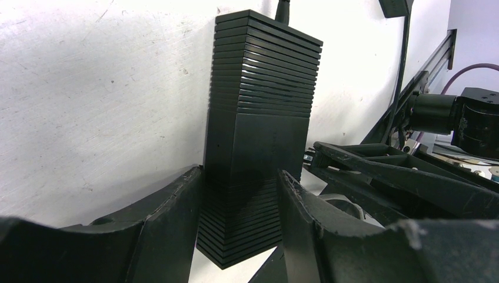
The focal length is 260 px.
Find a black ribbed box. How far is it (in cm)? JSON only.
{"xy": [265, 54], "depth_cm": 13.5}
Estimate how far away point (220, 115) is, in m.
0.139
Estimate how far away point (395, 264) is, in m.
0.034
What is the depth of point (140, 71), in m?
0.118
